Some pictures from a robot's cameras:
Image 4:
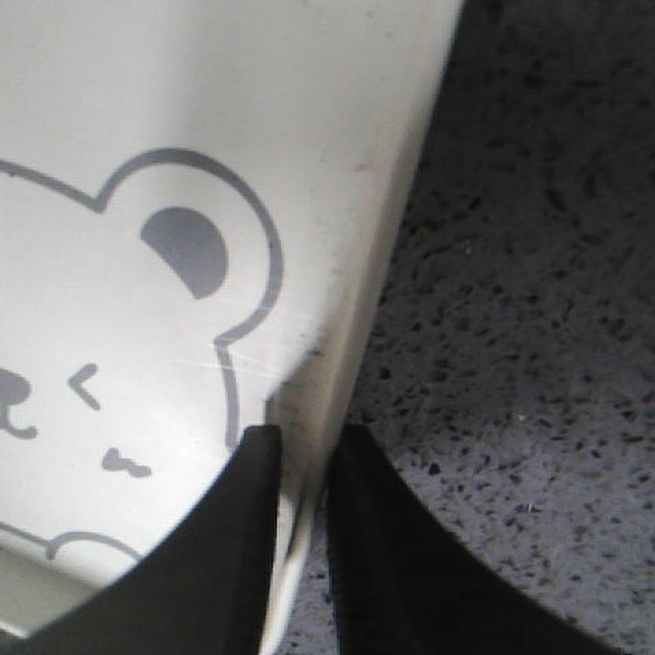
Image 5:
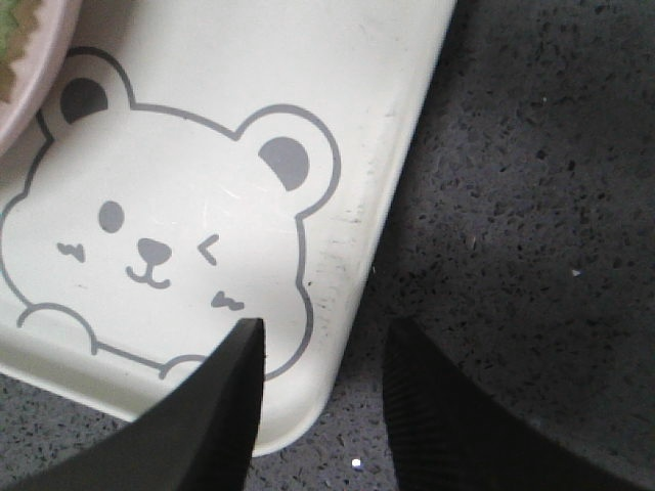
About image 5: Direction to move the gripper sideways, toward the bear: left.
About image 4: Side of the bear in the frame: left.
